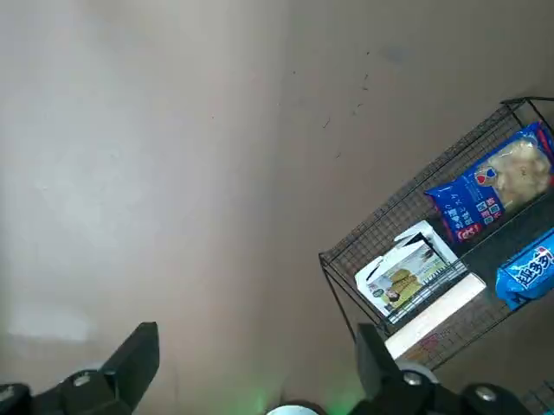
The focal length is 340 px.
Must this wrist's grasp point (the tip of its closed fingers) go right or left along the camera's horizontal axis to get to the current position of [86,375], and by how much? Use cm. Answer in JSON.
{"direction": "left", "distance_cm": 4.8}

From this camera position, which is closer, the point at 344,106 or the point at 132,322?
the point at 344,106

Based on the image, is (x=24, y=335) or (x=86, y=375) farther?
(x=24, y=335)

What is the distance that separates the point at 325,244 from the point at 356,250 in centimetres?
5.7

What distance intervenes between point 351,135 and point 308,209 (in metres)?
0.147

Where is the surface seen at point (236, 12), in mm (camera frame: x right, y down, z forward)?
(-67, -317, 536)

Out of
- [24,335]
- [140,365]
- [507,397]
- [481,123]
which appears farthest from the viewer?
[24,335]

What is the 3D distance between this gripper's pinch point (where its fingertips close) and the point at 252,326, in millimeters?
521

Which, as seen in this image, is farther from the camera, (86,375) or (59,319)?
(59,319)

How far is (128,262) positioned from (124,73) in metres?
0.340

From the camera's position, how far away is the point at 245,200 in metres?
0.598

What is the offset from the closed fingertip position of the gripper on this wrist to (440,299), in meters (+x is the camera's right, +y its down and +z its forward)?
(0.210, 0.058, 0.258)

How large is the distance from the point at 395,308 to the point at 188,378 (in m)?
0.435

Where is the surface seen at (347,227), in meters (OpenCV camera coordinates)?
(0.123, 0.033, 0.596)

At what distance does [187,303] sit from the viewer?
645 mm

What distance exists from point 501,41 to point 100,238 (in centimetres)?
76.4

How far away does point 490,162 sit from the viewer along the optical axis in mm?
519

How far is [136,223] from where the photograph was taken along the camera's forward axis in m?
0.619

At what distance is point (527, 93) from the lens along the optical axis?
0.535m

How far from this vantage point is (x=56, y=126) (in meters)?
0.591

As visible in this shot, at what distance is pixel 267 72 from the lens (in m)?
0.552

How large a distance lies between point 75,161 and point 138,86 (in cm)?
18.1

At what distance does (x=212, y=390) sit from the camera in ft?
2.232

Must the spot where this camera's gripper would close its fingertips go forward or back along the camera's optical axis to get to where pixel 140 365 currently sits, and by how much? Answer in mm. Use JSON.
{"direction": "back", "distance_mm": 35}

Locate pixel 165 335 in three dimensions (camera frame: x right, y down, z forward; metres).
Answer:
(-0.223, 0.252, 0.662)

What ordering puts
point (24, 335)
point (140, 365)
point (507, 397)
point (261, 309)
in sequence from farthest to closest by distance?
point (24, 335) → point (261, 309) → point (140, 365) → point (507, 397)

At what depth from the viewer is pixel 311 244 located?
0.606 m
